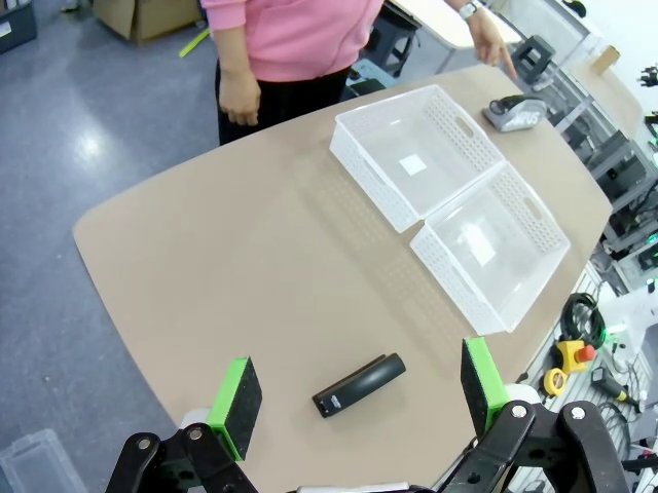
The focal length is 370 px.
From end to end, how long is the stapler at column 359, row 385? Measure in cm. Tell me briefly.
Roughly 12.2 centimeters.
